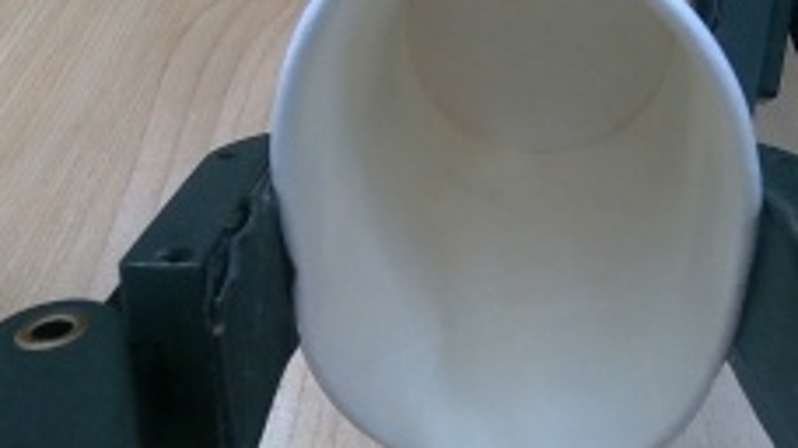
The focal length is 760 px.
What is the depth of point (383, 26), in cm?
10.0
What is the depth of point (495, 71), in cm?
11.3
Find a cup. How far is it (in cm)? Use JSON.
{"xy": [516, 176], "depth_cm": 11.8}
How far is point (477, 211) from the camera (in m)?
0.116
